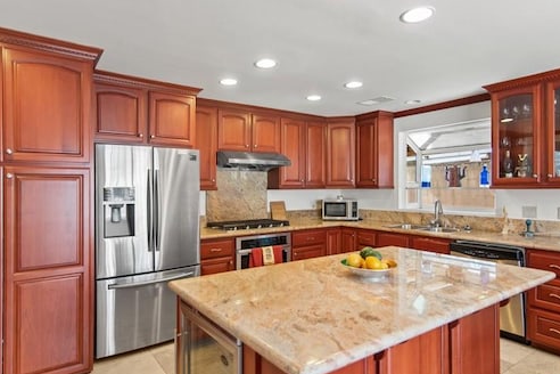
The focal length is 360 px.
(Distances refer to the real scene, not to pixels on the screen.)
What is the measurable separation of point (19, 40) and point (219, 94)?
1830mm

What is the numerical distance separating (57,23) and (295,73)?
1.76 meters

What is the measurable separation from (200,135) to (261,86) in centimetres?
92

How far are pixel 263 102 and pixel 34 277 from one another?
111 inches

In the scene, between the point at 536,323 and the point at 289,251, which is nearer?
the point at 536,323

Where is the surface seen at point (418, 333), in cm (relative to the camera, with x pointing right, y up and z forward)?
(48, -51, 126)

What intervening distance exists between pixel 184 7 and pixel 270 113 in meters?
2.60

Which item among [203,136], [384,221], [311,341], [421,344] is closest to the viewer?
[311,341]

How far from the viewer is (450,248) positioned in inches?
143

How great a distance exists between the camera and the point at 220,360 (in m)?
1.50

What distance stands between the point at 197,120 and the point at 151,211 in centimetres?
129

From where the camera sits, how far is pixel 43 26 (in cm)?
216

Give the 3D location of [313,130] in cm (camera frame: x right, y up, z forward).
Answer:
(46, 77, 494)

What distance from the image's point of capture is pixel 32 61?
7.63 feet

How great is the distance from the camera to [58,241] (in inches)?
95.3

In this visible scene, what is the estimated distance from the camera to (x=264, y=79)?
327 cm

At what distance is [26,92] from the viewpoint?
231 centimetres

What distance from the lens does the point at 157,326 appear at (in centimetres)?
314

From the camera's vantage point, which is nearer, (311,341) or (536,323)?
(311,341)

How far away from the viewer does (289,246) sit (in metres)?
4.25

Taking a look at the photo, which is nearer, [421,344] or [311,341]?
[311,341]

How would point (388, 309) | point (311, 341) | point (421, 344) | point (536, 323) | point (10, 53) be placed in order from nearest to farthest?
1. point (311, 341)
2. point (388, 309)
3. point (421, 344)
4. point (10, 53)
5. point (536, 323)

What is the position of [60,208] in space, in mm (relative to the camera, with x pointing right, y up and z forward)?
(-1496, -143, 2427)
